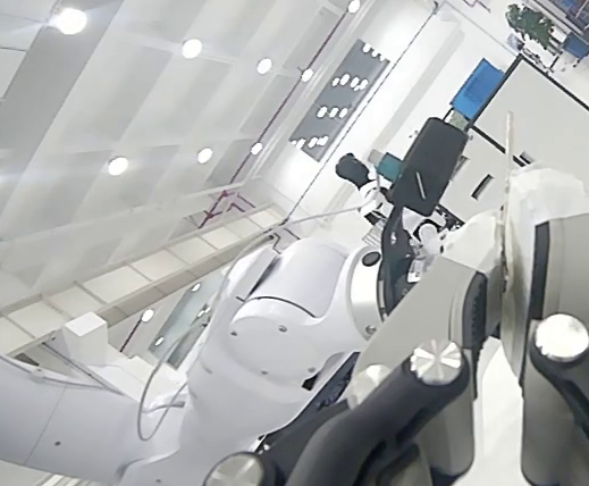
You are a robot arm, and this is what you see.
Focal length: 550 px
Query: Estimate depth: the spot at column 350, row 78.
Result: about 7039 millimetres
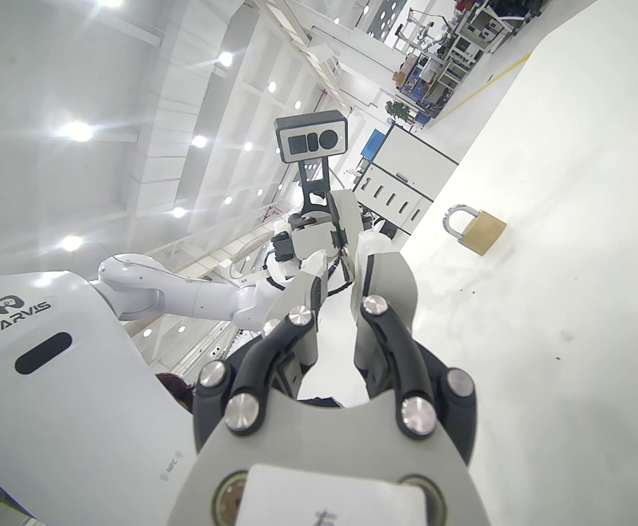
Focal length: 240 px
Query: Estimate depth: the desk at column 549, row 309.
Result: about 154 millimetres
